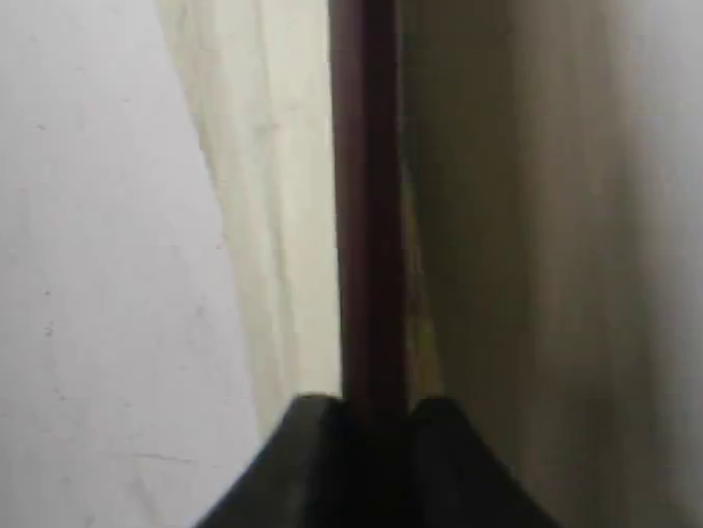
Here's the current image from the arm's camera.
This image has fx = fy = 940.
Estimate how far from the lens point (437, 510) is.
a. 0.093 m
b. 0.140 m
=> a
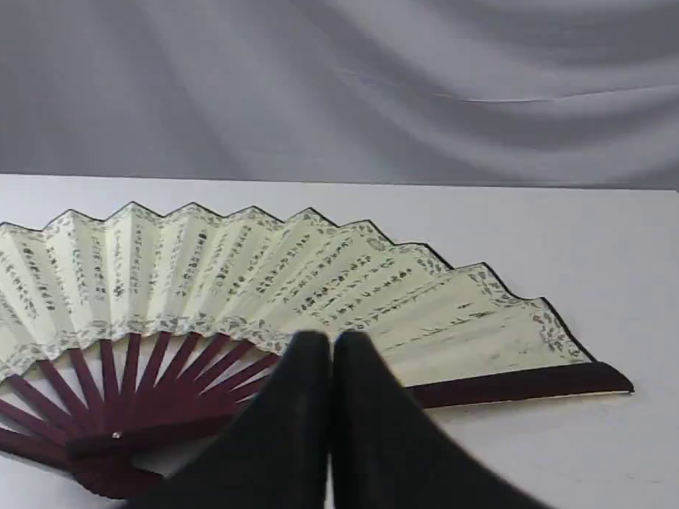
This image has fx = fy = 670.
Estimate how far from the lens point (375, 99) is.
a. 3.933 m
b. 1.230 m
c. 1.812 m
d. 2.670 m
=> b
